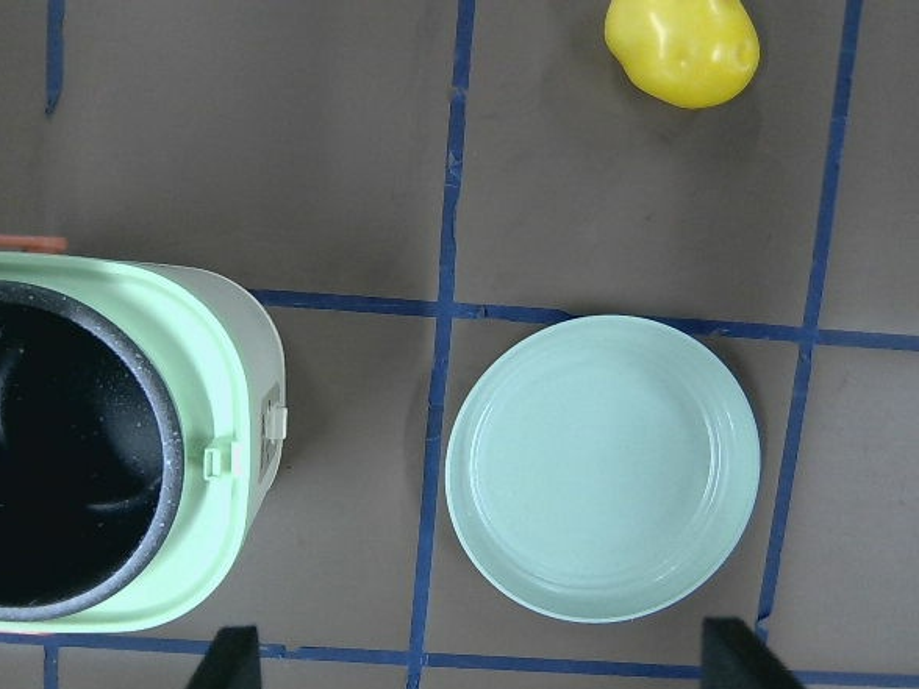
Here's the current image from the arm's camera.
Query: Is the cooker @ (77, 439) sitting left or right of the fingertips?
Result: left
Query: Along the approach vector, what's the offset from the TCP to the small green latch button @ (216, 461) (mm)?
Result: 131 mm
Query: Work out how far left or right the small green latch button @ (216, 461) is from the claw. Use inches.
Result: 3.7 in left
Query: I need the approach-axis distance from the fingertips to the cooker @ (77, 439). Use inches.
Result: 10.1 in
